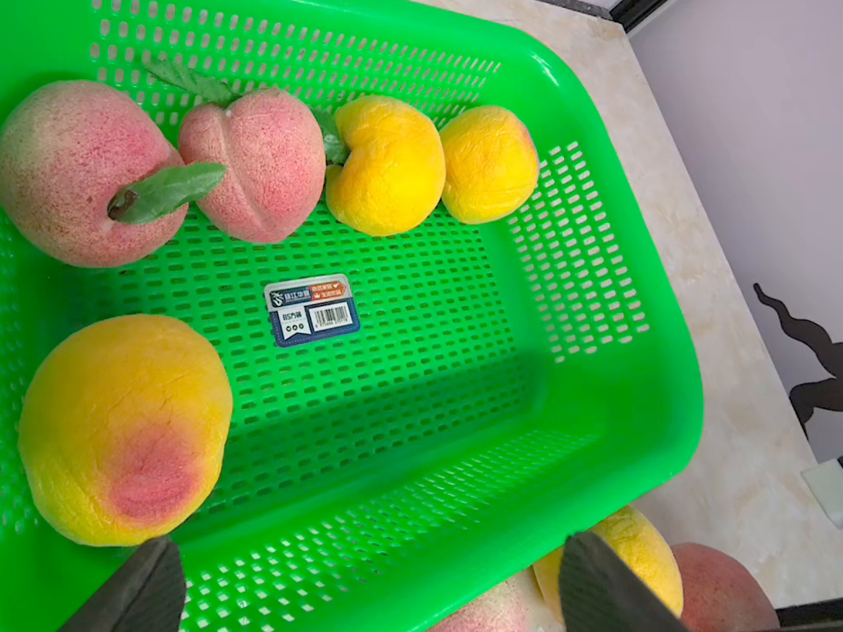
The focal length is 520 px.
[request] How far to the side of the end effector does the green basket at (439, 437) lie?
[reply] 1.8in right.
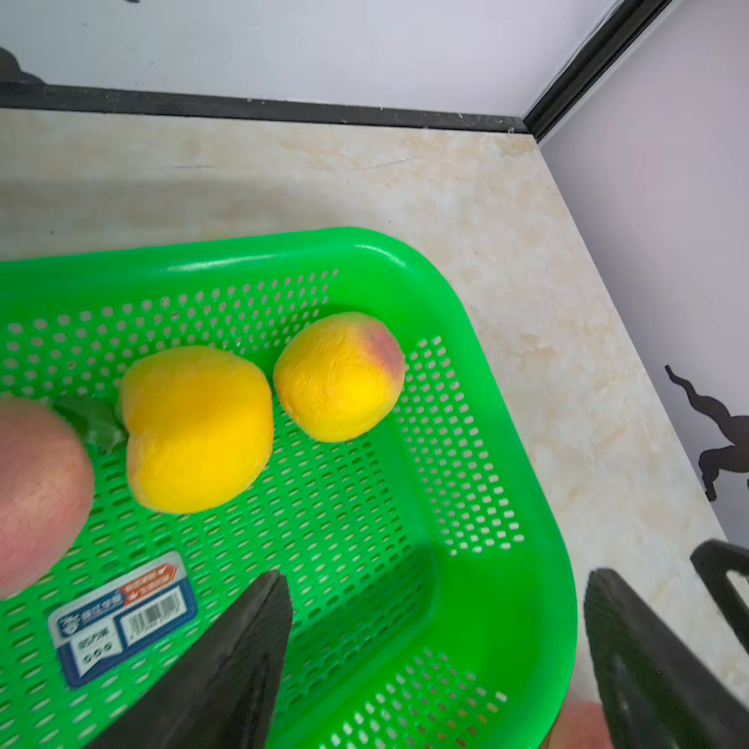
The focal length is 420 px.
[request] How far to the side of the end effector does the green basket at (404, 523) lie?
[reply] 0.7in left.
